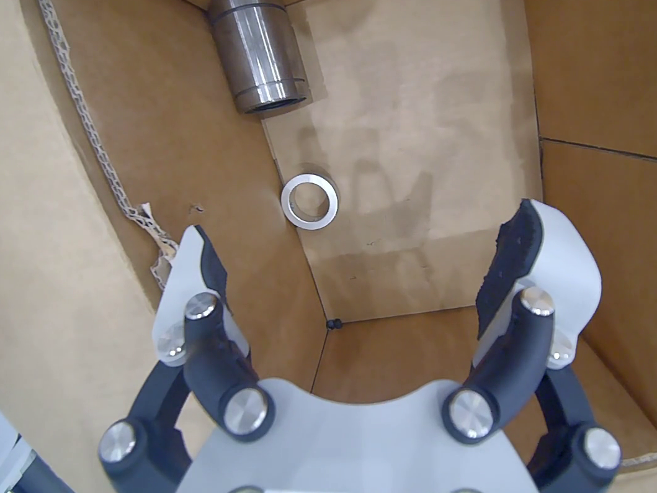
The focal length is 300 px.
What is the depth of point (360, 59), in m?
0.221
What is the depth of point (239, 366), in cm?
6.8
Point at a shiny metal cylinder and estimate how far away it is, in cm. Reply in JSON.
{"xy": [252, 29], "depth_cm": 18.0}
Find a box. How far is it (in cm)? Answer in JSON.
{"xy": [619, 15], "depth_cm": 11.6}
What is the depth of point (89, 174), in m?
0.105
